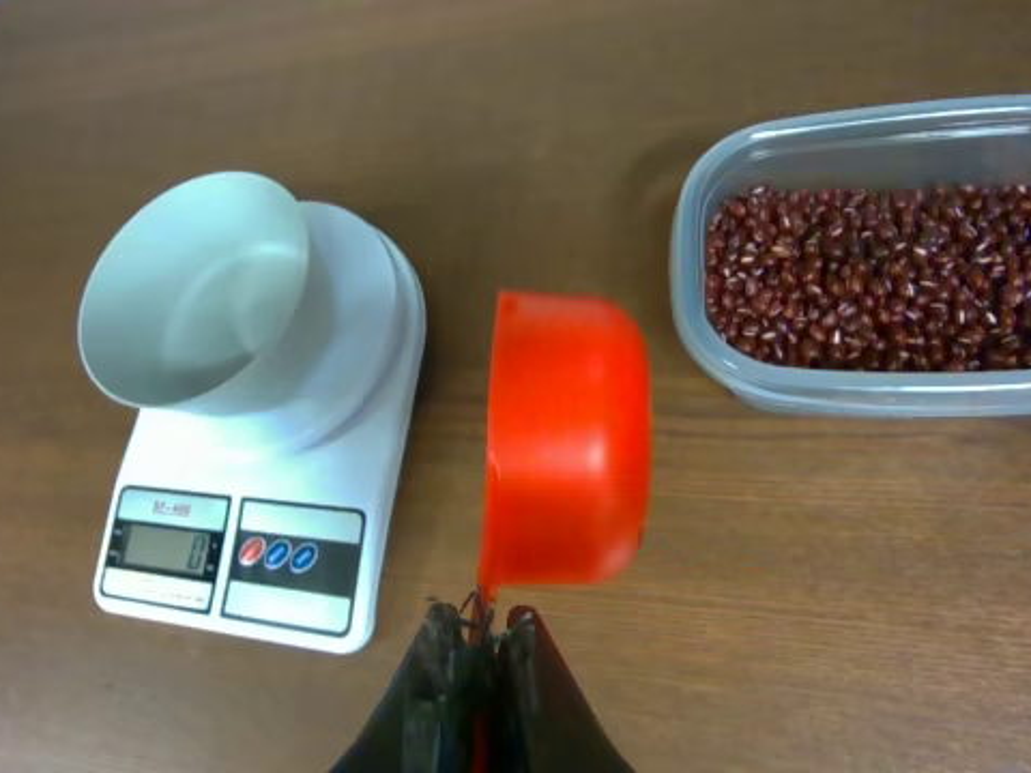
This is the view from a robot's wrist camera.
Width-wise, the scale near (258, 471) comes in at 5.5 inches.
At full length, the scale near (258, 471) measures close to 8.3 inches.
The estimated depth of the scale near (258, 471) from the camera is 13.3 inches.
